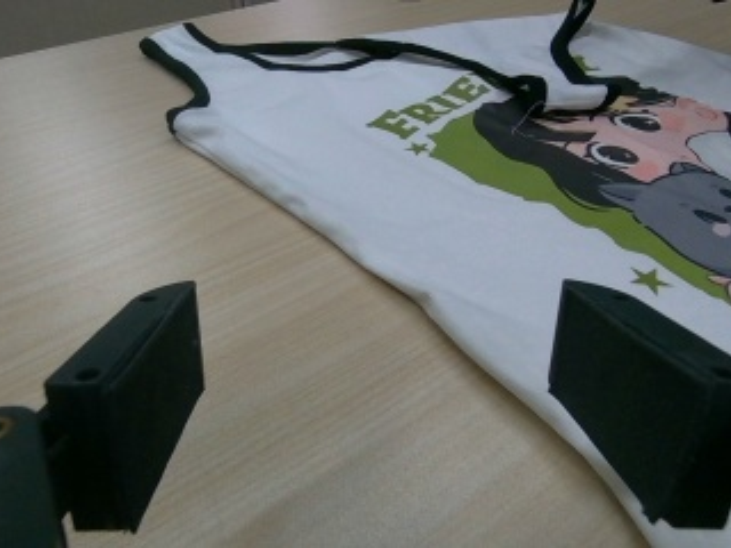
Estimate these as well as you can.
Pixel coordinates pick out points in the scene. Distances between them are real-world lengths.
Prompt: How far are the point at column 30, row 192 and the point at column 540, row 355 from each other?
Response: approx 241 millimeters

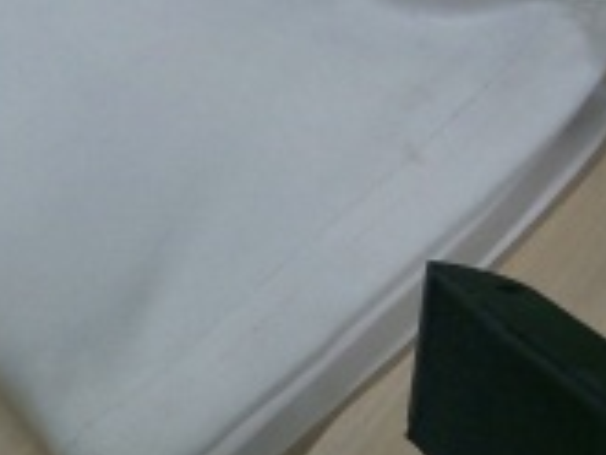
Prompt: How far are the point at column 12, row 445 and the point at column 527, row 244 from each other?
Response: approx 131 millimeters

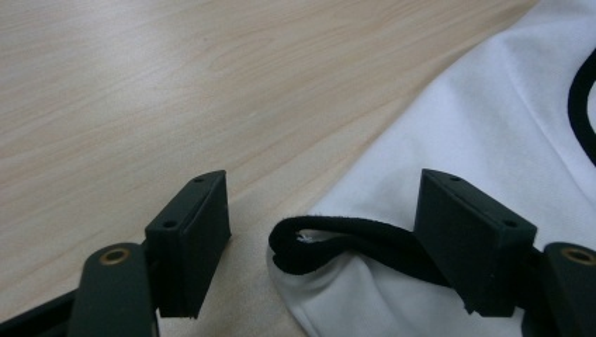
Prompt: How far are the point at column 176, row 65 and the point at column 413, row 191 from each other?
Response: approx 123 millimeters

